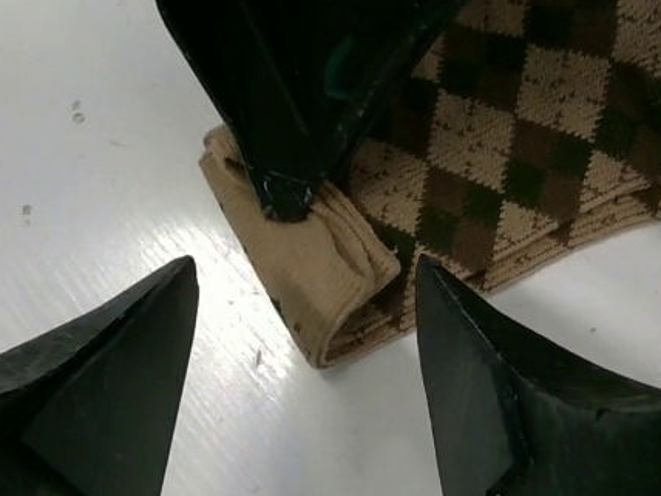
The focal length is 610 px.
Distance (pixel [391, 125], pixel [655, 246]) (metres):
0.085
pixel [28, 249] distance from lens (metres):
0.220
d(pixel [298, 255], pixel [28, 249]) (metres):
0.109
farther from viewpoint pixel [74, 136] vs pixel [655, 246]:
pixel [74, 136]
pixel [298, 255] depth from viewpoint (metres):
0.180
